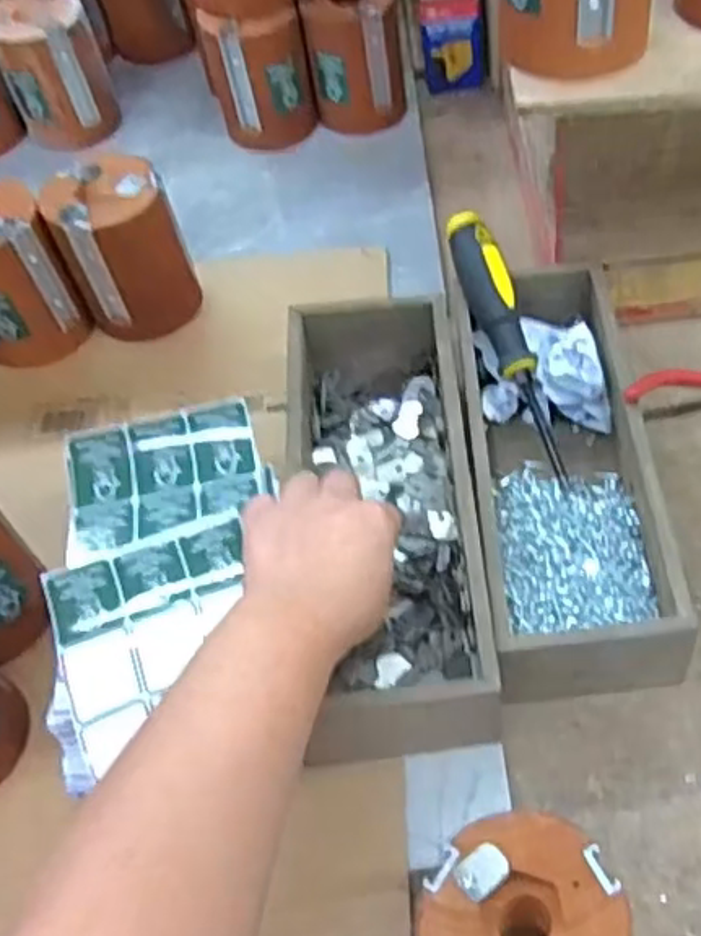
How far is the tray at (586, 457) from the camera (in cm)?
53.7
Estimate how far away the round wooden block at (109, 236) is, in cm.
63.4
